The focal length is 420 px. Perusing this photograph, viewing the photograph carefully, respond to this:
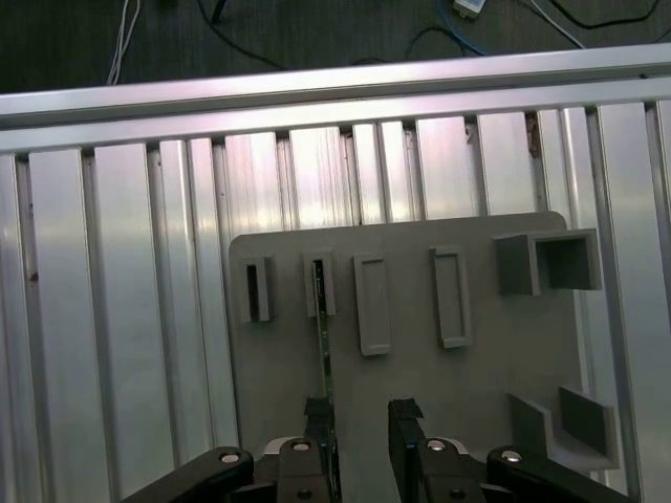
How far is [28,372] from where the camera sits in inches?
9.69

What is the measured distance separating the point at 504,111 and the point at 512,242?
93 mm

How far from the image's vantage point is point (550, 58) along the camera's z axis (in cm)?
26.2

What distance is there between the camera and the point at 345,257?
24.6cm

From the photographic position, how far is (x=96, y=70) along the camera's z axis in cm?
108.9

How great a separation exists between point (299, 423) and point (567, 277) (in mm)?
177

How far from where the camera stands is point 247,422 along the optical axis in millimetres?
244

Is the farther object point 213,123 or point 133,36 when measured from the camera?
point 133,36

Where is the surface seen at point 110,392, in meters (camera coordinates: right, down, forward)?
(-0.134, 0.081, 0.248)

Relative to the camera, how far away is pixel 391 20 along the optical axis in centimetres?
111.7

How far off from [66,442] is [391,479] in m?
0.195

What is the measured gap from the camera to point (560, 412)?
0.816ft

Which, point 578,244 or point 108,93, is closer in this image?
point 578,244

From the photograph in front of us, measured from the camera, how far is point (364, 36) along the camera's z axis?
1.114m

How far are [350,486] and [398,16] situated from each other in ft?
3.910

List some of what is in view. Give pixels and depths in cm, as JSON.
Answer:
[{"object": "ribbed aluminium table", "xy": [127, 313], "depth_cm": 25.0}, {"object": "grey fixture plate", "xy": [481, 367], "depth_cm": 24.9}]

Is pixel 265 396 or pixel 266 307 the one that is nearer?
pixel 266 307

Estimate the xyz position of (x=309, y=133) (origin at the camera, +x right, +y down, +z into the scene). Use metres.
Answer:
(-0.015, -0.077, 0.258)
